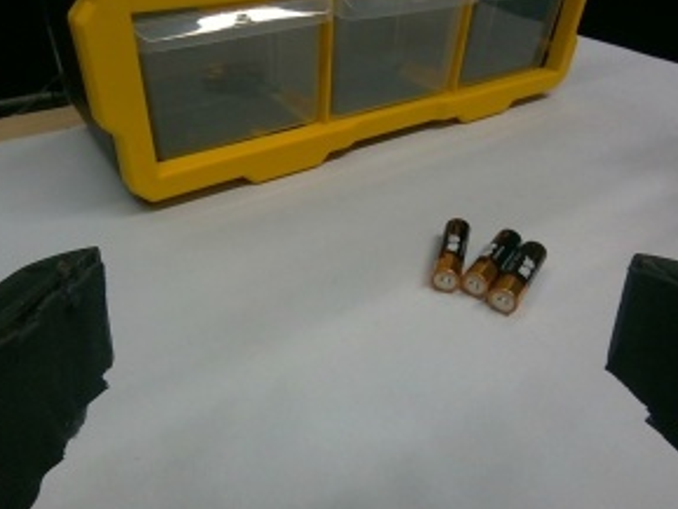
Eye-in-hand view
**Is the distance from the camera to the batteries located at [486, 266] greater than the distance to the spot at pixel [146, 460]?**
yes

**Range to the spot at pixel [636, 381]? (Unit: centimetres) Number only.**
8.7

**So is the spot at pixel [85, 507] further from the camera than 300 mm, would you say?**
no

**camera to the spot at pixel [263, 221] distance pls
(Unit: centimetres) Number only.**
29.5

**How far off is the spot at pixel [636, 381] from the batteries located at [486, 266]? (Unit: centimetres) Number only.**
16.9

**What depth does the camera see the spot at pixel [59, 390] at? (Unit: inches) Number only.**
2.9

